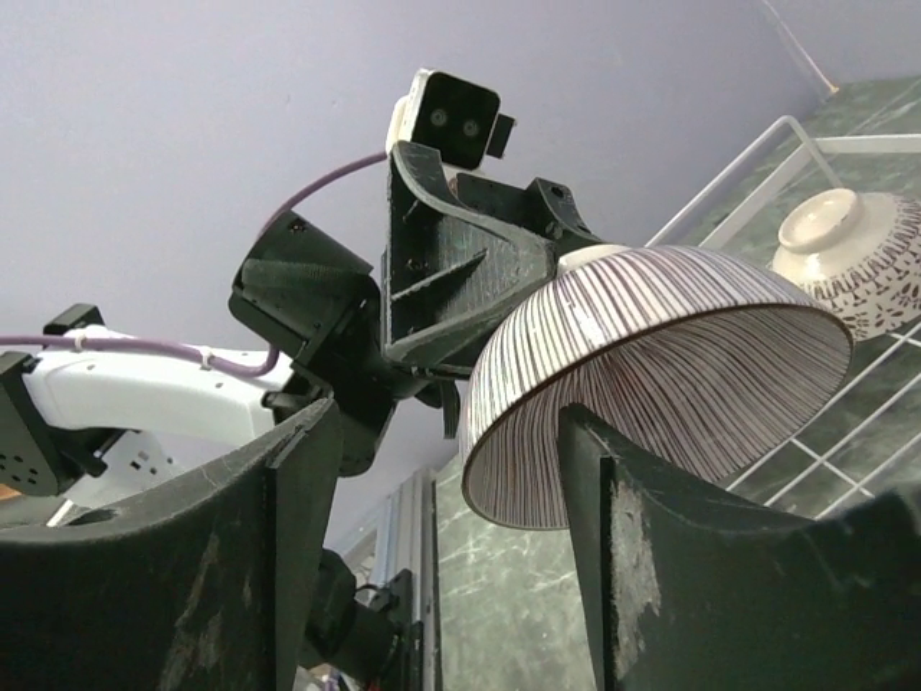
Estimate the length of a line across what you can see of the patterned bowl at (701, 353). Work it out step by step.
Real span ≈ 9.4 cm
Edge pixels: (461, 425), (829, 312)
Span in the image = √((829 − 461)² + (425 − 312)²) = 385 px
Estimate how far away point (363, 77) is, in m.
0.64
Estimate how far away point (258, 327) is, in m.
0.33
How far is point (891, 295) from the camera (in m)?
0.32
